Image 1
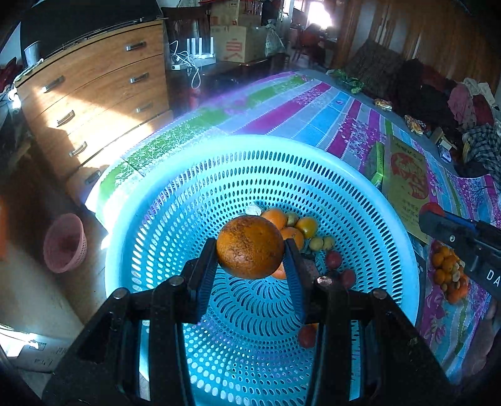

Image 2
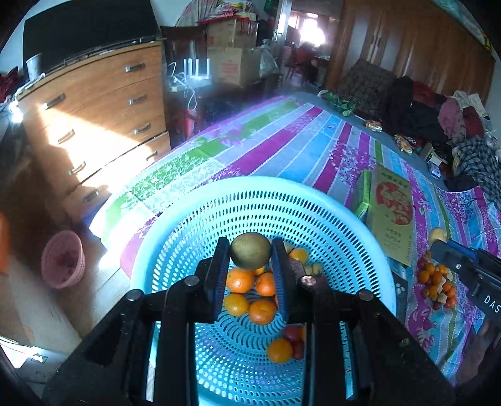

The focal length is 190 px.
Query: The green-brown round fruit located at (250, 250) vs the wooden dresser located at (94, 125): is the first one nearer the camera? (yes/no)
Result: yes
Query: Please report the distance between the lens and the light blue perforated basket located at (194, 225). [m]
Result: Roughly 0.271 m from the viewpoint.
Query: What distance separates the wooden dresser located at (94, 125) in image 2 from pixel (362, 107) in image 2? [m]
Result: About 2.108 m apart.
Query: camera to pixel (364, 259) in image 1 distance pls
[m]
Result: Somewhere near 0.243 m.
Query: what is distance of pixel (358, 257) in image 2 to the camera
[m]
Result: That's 0.272 m.
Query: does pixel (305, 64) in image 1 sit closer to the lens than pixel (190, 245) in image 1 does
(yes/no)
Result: no
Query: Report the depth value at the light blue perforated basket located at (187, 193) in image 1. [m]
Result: I'd estimate 0.242 m.
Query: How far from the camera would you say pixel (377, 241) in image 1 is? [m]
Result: That's 0.229 m.
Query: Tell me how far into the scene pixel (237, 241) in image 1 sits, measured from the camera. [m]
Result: The camera is 0.101 m from pixel (237, 241) in image 1.
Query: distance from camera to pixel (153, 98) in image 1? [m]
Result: That's 0.872 m.
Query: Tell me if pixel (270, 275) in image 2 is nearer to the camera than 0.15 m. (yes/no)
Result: no
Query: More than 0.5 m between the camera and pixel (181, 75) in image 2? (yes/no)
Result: yes
